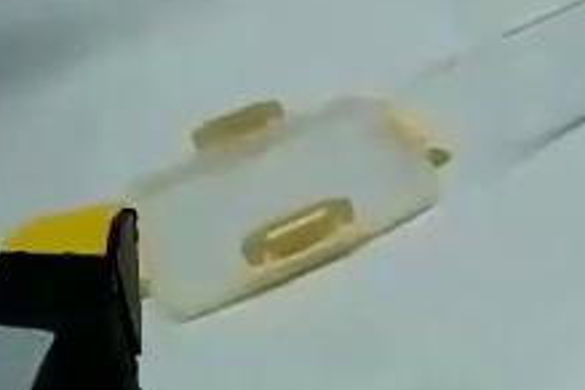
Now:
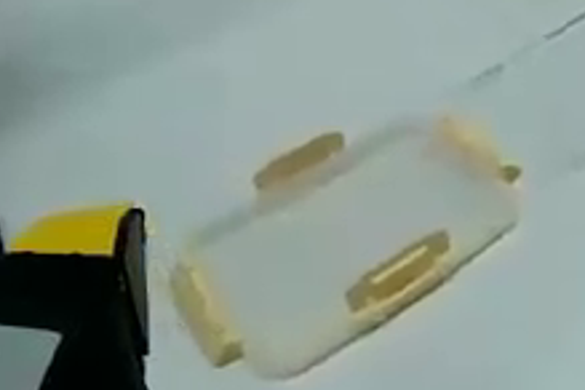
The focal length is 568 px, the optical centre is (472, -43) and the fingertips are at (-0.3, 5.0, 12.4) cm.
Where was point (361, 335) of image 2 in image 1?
[263, 289]
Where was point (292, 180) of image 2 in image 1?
[230, 142]
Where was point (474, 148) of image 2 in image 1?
[408, 131]
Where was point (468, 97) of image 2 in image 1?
[415, 85]
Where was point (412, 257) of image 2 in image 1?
[309, 219]
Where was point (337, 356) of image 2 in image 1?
[242, 305]
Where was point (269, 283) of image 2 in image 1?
[189, 232]
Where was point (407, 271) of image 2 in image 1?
[305, 231]
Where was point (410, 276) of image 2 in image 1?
[310, 237]
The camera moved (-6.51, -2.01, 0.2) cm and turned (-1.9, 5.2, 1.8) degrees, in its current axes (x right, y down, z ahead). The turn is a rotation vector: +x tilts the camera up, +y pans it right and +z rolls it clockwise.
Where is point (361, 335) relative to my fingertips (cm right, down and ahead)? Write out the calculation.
In image 1: (263, 289)
Lens distortion: too large to triangulate
Estimated depth ≈ 22.5 cm
Right of the camera ≈ -5.3 cm
Down from the camera ≈ 18.2 cm
From the fingertips = (right, down, depth) − fingertips = (-5.3, 18.2, 22.5) − (-0.3, 5.0, 12.4) = (-5.0, 13.2, 10.1) cm
Would the fingertips close on that exact spot? no
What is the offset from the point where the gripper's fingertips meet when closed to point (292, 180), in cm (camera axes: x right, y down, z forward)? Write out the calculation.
In image 1: (230, 142)
Lens distortion: too large to triangulate
Estimated depth ≈ 30.5 cm
Right of the camera ≈ -10.7 cm
Down from the camera ≈ 13.1 cm
From the fingertips = (right, down, depth) − fingertips = (-10.7, 13.1, 30.5) − (-0.3, 5.0, 12.4) = (-10.4, 8.1, 18.1) cm
Would the fingertips close on that exact spot? no
